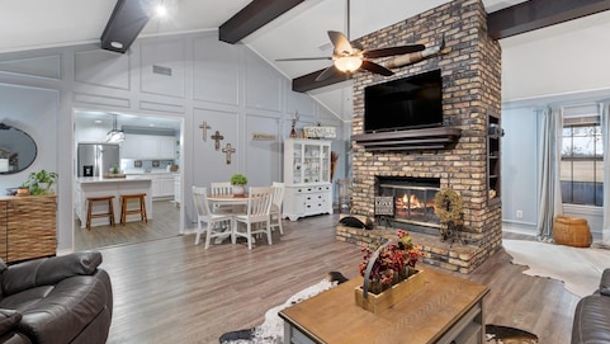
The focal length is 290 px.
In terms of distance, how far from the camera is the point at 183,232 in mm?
5557

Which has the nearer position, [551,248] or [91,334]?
[91,334]

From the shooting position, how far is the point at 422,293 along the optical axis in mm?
1905

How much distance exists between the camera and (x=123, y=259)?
4.12 m

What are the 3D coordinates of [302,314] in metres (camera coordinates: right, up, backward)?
(-0.01, -0.79, -1.67)

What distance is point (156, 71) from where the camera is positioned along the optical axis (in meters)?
5.25

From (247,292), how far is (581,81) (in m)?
5.79

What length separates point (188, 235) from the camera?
17.9 feet

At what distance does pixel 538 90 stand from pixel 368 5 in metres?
3.36

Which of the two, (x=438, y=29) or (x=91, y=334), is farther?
(x=438, y=29)

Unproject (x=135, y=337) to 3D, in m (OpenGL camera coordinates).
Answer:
(-1.27, -1.24, -2.32)

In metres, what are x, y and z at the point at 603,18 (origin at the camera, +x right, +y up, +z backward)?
(3.67, 1.89, -3.39)

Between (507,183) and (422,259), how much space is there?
301 cm

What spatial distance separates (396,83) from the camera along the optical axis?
439cm

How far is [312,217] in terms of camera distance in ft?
22.8

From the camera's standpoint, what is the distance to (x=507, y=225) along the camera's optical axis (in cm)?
547

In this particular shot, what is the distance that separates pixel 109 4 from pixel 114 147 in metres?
6.27

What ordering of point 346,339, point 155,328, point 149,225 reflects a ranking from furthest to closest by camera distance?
point 149,225 → point 155,328 → point 346,339

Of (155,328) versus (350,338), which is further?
(155,328)

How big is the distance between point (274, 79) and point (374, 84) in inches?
114

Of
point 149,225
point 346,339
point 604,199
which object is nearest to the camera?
point 346,339

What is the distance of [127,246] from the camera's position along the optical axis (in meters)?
4.75

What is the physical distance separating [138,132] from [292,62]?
19.8 ft
